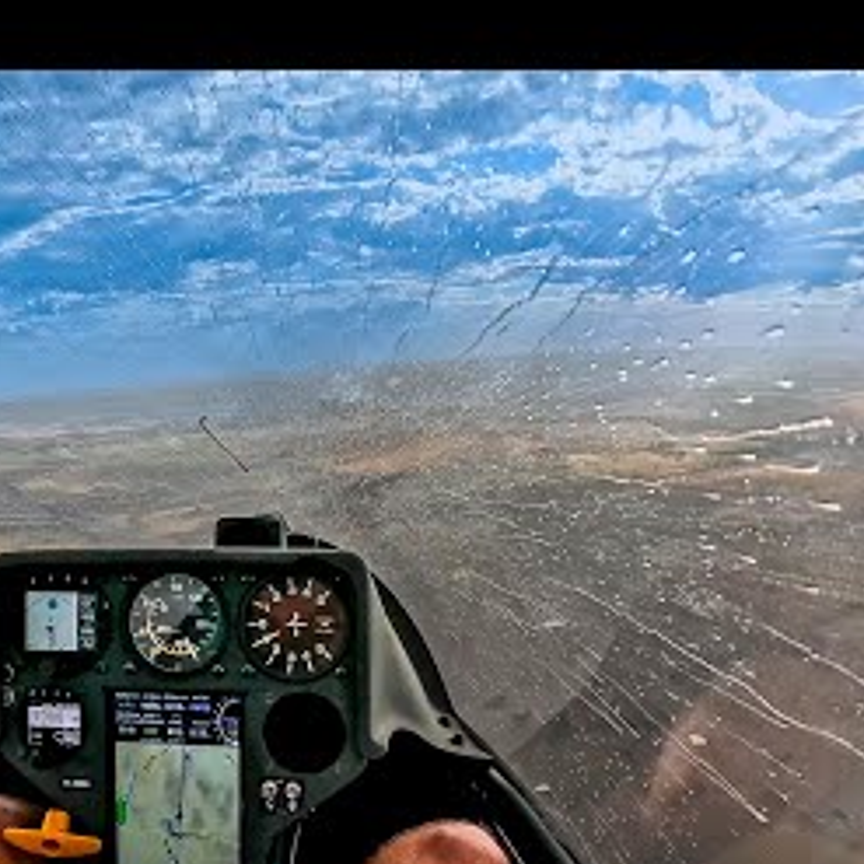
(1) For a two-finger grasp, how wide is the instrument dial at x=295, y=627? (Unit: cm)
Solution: 8.1 centimeters
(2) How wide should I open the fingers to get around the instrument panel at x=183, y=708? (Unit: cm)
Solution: 28.5 centimeters
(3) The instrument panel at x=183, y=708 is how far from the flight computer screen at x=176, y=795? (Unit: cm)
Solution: 6.6 centimeters
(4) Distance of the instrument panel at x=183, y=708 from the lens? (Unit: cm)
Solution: 105.6 centimeters
